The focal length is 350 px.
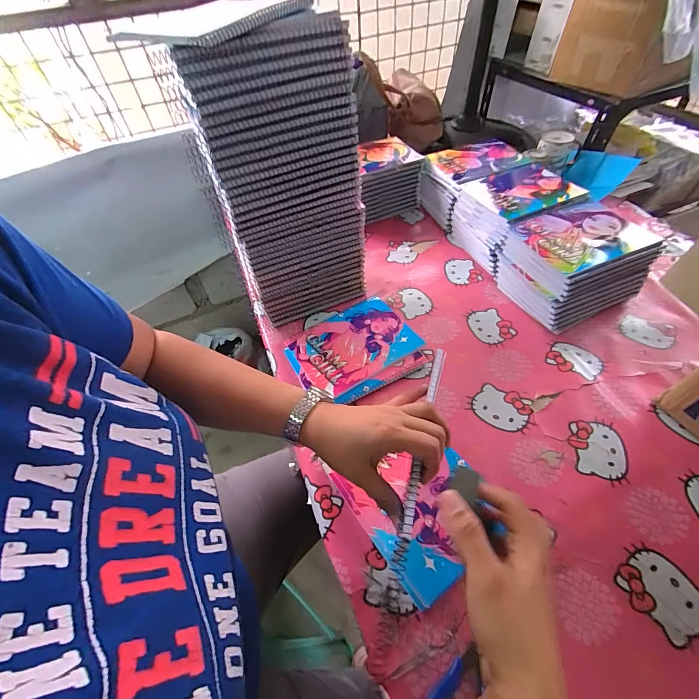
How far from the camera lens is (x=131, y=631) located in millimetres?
176

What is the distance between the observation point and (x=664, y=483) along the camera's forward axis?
442 mm

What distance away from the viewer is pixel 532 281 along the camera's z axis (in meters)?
0.601

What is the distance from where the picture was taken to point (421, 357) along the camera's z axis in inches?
22.88

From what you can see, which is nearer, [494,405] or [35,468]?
[35,468]

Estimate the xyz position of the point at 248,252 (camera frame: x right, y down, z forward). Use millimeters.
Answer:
(-154, -149, 534)

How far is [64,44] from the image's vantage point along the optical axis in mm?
749

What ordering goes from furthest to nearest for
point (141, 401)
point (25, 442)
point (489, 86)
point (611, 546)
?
1. point (489, 86)
2. point (611, 546)
3. point (141, 401)
4. point (25, 442)

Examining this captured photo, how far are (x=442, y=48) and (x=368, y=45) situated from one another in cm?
23.8

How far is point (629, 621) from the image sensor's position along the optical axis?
0.364 meters

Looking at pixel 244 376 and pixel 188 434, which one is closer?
pixel 188 434

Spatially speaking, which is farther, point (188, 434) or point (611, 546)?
point (611, 546)

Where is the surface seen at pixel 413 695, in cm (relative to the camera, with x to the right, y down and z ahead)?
(6.1, 33.4, 33.8)

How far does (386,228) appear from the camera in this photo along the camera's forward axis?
0.844 m

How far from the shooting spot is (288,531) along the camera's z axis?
529mm

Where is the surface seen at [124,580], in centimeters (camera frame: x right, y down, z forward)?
(-12.4, 12.8, 19.3)

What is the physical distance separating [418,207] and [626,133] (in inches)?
32.01

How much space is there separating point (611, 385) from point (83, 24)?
1233mm

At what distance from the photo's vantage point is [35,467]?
18.1cm

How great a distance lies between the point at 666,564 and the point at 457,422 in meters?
0.267

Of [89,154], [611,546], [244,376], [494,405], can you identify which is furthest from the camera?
[89,154]

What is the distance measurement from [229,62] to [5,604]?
0.475 metres

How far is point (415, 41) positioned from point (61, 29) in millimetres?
870
